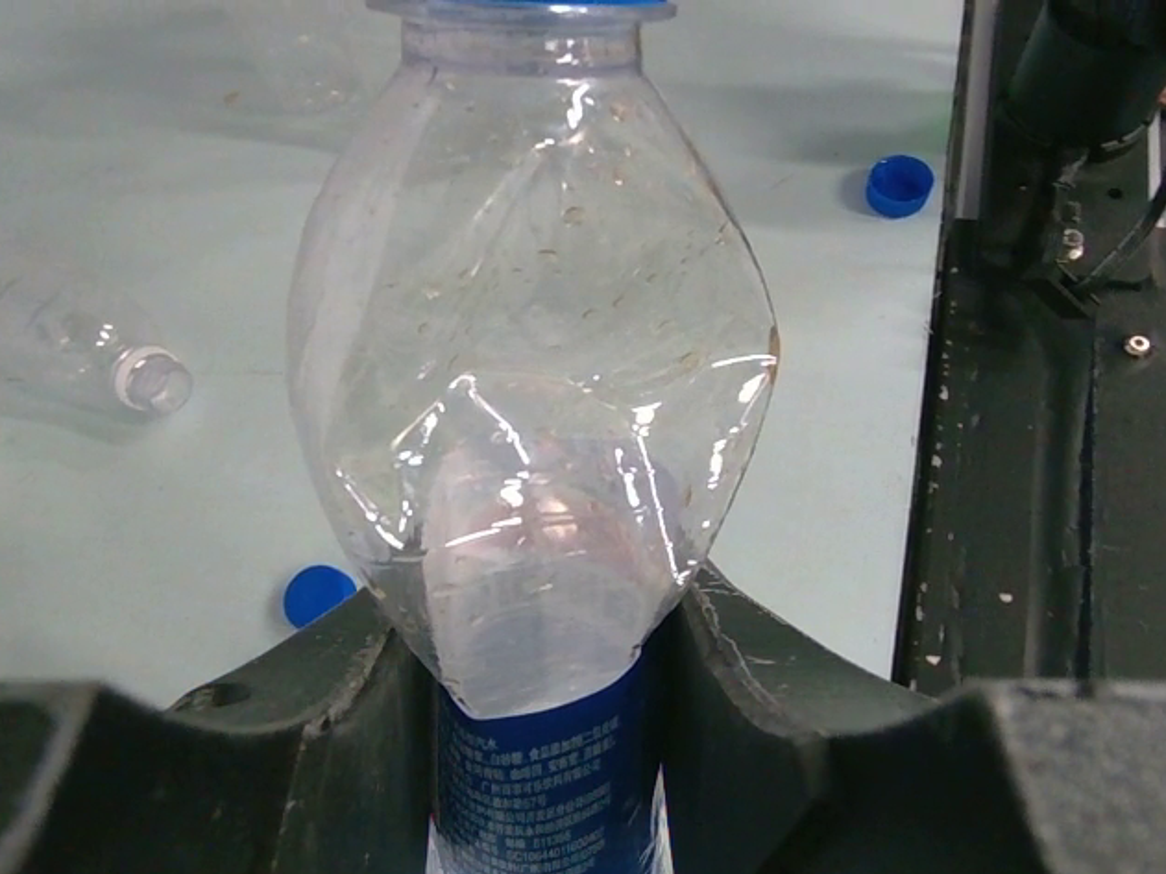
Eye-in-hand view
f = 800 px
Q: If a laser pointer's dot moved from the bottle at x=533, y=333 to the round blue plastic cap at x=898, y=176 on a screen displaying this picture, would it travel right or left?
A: right
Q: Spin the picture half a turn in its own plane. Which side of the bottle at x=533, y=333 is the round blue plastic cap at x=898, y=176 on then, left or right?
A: left
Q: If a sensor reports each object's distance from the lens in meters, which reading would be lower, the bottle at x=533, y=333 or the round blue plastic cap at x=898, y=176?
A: the bottle
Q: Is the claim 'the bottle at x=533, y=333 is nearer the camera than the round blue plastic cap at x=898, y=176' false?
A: no
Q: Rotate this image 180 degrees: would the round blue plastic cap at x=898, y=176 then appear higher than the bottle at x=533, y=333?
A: no
